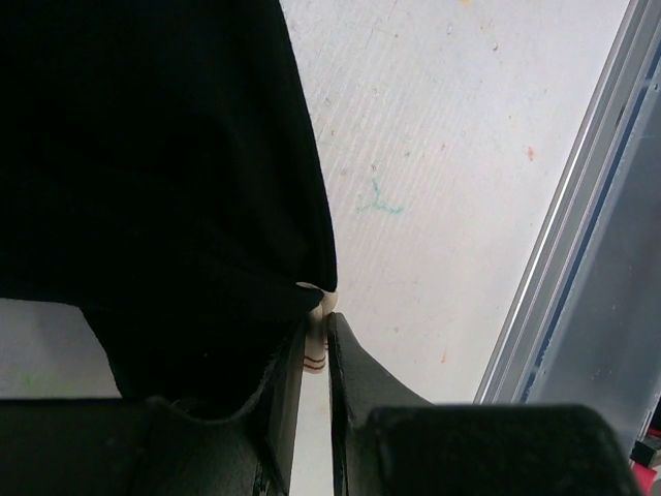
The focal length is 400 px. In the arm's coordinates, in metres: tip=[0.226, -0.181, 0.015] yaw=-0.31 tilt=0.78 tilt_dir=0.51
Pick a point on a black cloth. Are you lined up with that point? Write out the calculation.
Black cloth: at (163, 206)
Where the gripper would land, going straight down: (310, 314)
Error right in the image ~ -0.045 m
Error up in the image ~ 0.044 m
Image right, in the arm's axes = (cos(yaw), sin(yaw)) = (cos(-0.31), sin(-0.31)) = (0.952, -0.305)
Image up, in the arm's axes = (-sin(yaw), cos(yaw)) = (0.305, 0.952)
Move = error right * image right + error up * image up = -0.045 * (0.952, -0.305) + 0.044 * (0.305, 0.952) = (-0.029, 0.056) m
Target = tip + move = (0.226, -0.181) + (-0.029, 0.056) = (0.197, -0.125) m
Distance to move = sqrt((-0.029)**2 + 0.056**2) = 0.063 m
Lined up (within 0.02 m)? 0.063 >= 0.02, so no
